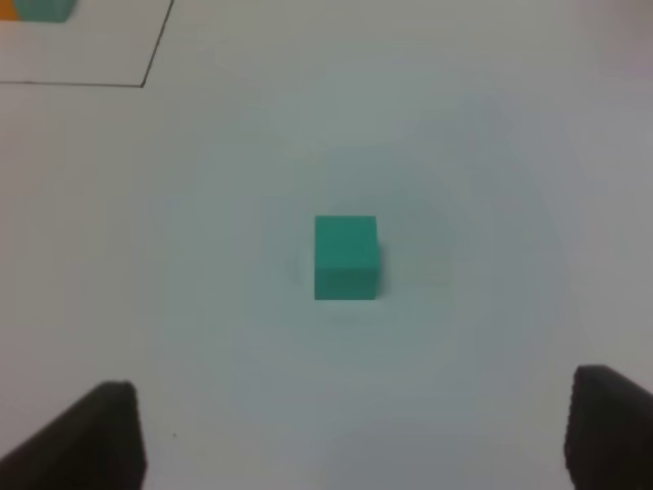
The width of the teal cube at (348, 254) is 4.1 centimeters.
